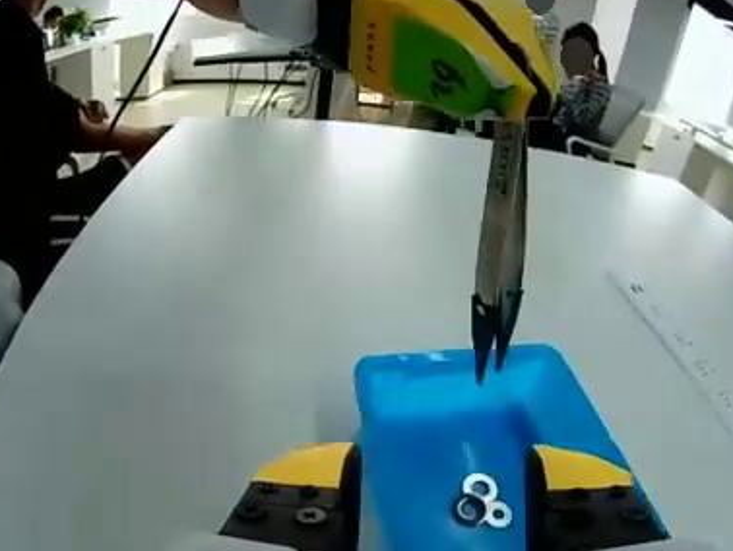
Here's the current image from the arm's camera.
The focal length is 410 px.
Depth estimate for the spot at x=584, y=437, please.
About 7.4 inches from the camera.

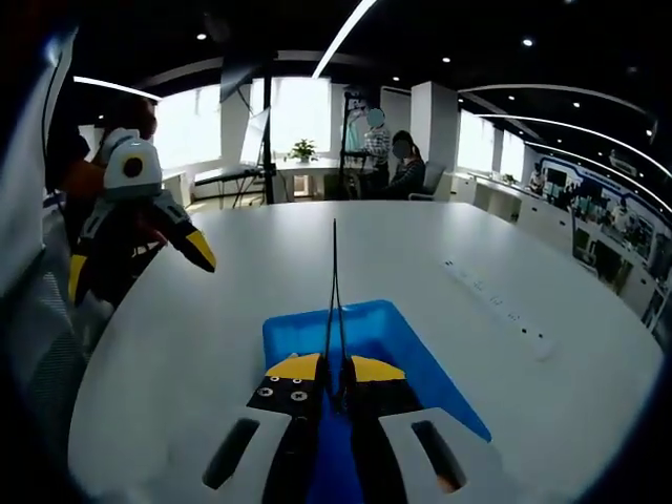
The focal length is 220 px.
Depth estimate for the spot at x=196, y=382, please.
About 6.2 inches from the camera.

